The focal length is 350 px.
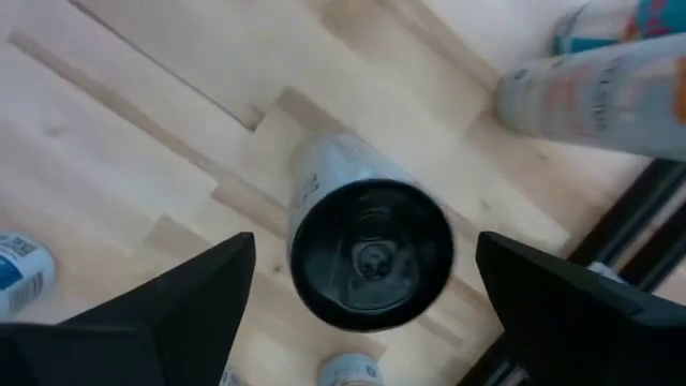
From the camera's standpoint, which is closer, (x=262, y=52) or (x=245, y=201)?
(x=262, y=52)

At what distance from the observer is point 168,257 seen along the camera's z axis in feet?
0.867

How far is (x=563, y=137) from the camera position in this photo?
0.691ft

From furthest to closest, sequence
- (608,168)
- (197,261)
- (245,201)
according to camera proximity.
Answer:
1. (608,168)
2. (245,201)
3. (197,261)

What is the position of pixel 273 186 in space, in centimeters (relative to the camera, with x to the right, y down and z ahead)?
(-5.0, -0.2, 26.1)

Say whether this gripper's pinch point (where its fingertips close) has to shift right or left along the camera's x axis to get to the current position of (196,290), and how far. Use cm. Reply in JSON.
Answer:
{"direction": "left", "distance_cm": 4.0}

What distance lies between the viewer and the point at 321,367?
11.83 inches

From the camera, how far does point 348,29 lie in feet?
0.791

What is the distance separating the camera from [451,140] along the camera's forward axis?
26.8cm

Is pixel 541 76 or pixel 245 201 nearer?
pixel 541 76

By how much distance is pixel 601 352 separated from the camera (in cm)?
6.3

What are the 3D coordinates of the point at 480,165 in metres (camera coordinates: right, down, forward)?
(0.111, -0.018, 0.275)

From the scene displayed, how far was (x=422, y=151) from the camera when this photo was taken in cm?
26.7

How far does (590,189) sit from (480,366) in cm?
18.3

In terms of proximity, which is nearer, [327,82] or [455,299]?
[327,82]

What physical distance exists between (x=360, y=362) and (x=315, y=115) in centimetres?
20.4

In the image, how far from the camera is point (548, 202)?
288mm

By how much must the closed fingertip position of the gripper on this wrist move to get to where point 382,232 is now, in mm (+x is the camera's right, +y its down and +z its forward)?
(3, -4, 8)

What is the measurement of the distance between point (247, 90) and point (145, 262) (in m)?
0.151

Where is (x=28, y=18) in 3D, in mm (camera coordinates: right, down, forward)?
(-197, -107, 218)

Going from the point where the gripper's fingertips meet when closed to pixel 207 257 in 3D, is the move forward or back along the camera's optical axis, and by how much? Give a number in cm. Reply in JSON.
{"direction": "back", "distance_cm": 2.4}

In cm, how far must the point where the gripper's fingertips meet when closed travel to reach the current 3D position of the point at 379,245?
0.9

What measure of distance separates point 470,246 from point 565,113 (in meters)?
0.132

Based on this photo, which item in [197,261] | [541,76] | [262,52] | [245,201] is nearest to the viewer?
[197,261]

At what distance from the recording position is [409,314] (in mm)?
119

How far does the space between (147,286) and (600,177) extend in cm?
33.8

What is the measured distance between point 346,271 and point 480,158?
0.196 metres
